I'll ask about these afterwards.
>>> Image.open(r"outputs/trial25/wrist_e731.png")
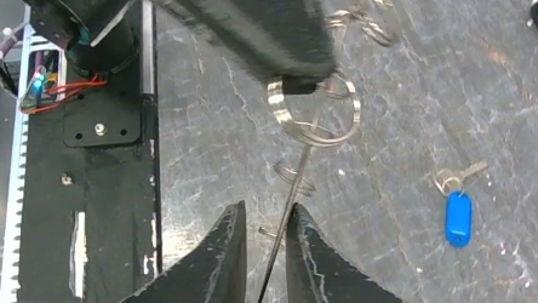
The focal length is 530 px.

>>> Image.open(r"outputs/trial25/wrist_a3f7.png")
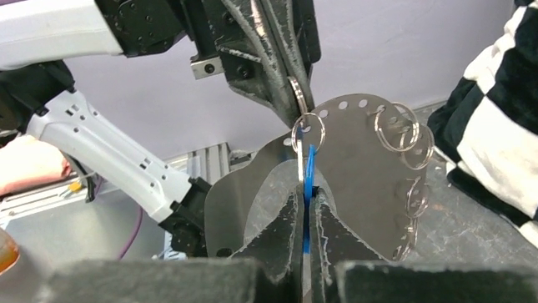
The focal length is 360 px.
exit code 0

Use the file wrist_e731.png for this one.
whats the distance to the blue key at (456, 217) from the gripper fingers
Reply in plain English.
The blue key at (456, 217) is 336 millimeters away.
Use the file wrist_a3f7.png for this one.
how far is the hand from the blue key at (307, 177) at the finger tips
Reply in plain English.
roughly 15 millimeters
